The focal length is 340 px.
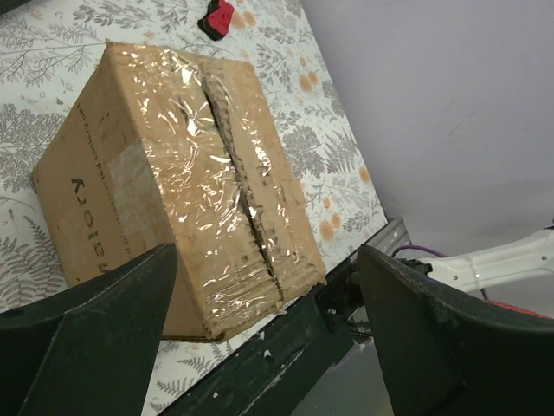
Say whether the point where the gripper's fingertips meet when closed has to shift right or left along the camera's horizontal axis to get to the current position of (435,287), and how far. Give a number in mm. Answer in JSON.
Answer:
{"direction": "right", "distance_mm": 48}

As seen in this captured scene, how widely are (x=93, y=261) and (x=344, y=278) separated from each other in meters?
0.44

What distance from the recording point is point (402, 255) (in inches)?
31.15

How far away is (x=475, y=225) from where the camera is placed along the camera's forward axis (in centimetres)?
71.6

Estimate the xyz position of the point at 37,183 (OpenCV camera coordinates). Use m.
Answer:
(-0.214, -0.026, 0.309)

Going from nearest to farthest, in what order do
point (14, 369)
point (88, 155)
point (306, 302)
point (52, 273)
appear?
point (14, 369), point (88, 155), point (52, 273), point (306, 302)

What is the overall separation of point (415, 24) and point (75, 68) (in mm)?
625

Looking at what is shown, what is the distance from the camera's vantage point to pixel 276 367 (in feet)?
1.53

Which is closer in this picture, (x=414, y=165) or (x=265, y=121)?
(x=265, y=121)

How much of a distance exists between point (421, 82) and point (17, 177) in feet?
2.32

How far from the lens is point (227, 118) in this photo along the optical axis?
0.694 ft

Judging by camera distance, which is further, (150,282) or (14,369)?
(150,282)

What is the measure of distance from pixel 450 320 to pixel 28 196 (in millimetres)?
361

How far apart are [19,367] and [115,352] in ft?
0.12

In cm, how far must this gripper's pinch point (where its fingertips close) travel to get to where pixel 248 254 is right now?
5.1

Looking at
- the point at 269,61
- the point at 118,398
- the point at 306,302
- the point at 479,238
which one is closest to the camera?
the point at 118,398

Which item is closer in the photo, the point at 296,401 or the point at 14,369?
the point at 14,369

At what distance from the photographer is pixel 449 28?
63.6 centimetres

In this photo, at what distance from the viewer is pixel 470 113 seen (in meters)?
0.66

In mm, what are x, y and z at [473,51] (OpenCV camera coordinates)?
(378, -296, 623)

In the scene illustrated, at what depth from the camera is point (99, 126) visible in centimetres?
19.7

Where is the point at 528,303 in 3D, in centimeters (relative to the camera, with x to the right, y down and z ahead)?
(53.5, 19.1, 69.4)

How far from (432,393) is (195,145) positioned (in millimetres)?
159

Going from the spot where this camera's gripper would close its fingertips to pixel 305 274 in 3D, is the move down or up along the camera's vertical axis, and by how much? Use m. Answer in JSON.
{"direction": "down", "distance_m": 0.024}

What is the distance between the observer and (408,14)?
0.67m

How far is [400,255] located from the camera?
0.78 metres

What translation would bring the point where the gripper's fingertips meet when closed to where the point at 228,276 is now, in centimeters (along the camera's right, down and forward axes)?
(-2.2, 1.8, 3.6)
